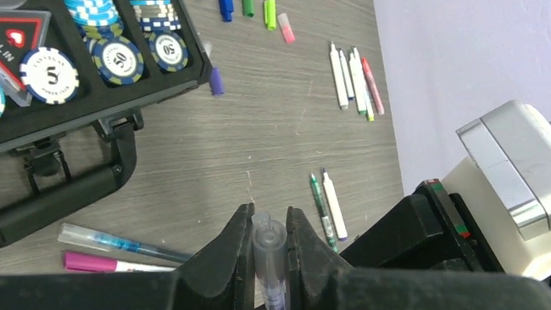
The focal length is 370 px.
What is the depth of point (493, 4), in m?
0.60
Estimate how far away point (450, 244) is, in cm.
16.2
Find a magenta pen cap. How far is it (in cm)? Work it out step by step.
Position in the image: (80, 262)
Edge pixels: (64, 260), (115, 265)
Size in the image = √((115 - 64)² + (265 - 260)²) = 51 px
Real size ≈ 3.9 cm
Depth = focal length · real size / size in the image = 370 · 3.9 / 51 = 28.3 cm
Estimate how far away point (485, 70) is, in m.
0.61
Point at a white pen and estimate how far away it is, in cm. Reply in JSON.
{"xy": [333, 49], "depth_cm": 58.4}
